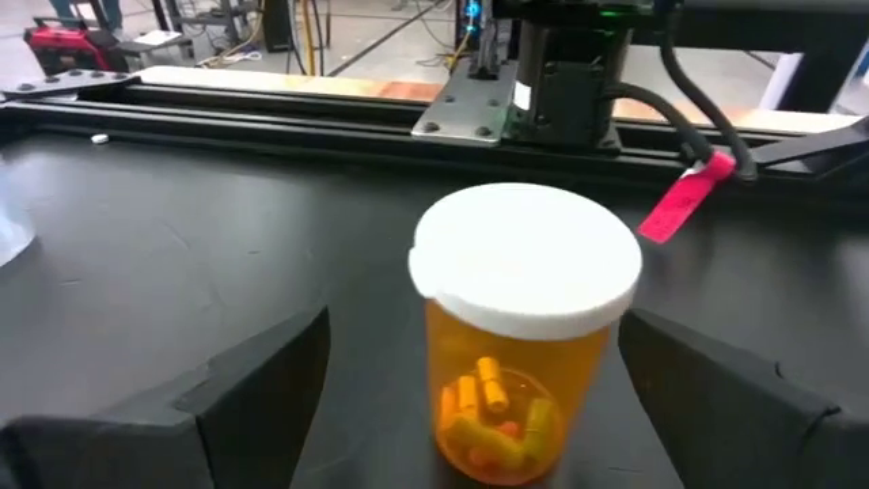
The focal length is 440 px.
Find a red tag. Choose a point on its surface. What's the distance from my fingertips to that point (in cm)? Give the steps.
Where the fingertips would meet: pixel (479, 325), depth ≈ 11.0 cm
Red tag: pixel (693, 188), depth ≈ 19.2 cm
Ahead = object depth - fingertip depth = 19.2 - 11.0 = 8.2 cm
Right of the fingertips ≈ 10.2 cm
Down from the fingertips ≈ -4.6 cm
Straight-line distance = √(ahead² + right² + down²) = √(8.2² + 10.2² + (-4.6)²) = 13.9 cm
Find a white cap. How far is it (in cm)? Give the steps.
Pixel: (526, 257)
Edge pixels: (415, 239), (636, 283)
Apparent size = √((636 - 415)² + (283 - 239)²) = 225 px
Actual size ≈ 4.3 cm
Distance = focal length × actual size / apparent size = 440 × 4.3 / 225 = 8.4 cm
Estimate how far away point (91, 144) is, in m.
0.28
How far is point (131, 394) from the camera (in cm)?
13.3
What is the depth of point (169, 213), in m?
0.22
